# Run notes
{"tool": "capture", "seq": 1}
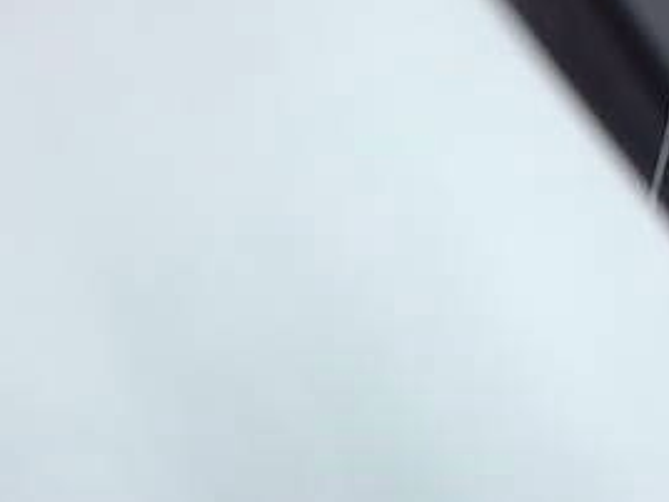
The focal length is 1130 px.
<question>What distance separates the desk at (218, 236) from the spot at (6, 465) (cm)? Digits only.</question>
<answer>6.7</answer>
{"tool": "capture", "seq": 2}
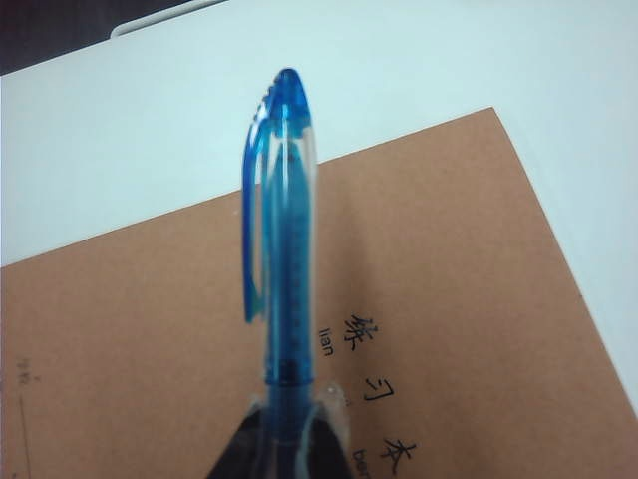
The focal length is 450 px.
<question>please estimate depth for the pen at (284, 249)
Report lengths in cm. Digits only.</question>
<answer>9.7</answer>
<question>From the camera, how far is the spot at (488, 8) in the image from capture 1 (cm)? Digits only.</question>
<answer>29.3</answer>
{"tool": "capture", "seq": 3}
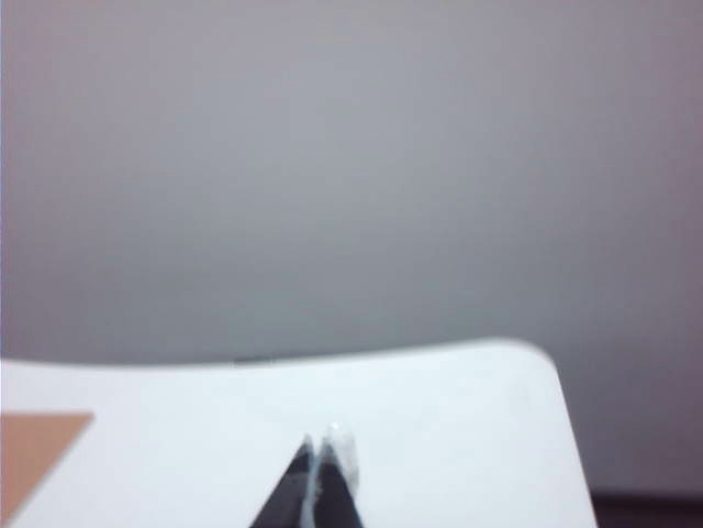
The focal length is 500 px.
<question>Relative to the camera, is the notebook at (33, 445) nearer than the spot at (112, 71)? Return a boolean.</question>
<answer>True</answer>
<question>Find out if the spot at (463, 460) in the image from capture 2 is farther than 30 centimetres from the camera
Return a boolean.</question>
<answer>False</answer>
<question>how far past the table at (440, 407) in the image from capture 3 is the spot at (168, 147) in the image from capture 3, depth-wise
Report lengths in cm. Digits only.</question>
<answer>37.7</answer>
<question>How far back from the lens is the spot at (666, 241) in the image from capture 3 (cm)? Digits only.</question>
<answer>73.1</answer>
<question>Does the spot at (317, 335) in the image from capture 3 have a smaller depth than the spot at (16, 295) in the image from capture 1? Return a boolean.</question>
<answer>False</answer>
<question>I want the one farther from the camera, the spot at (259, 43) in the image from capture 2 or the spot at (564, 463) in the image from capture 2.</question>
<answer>spot at (259, 43) in the image from capture 2</answer>
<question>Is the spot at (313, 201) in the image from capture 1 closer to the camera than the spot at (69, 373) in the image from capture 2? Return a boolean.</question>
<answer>False</answer>
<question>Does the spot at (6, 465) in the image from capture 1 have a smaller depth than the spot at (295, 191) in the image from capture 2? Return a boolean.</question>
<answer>False</answer>
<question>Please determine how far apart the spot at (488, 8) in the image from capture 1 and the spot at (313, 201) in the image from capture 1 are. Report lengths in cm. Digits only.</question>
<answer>7.0</answer>
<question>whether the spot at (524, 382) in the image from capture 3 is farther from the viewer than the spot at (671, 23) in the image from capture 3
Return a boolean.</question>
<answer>False</answer>
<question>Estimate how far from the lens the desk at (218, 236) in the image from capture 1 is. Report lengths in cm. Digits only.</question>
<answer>27.0</answer>
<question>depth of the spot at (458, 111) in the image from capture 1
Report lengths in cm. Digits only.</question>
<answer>28.1</answer>
